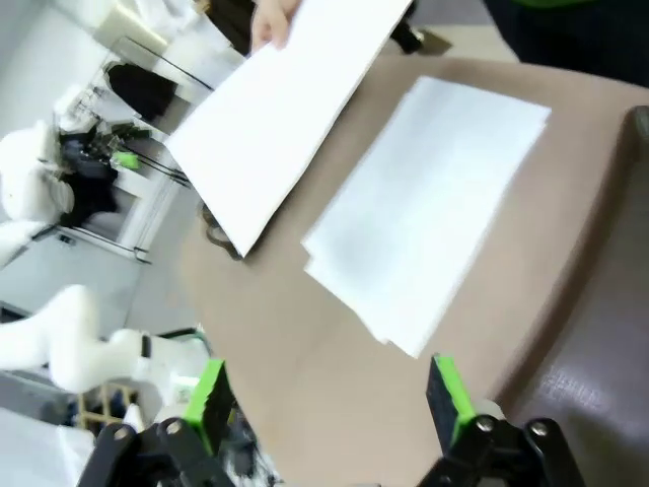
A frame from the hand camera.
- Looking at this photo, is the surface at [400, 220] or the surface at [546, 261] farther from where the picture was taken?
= surface at [400, 220]
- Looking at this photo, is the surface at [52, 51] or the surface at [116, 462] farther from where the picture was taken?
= surface at [52, 51]
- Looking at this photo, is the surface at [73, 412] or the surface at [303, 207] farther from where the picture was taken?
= surface at [73, 412]
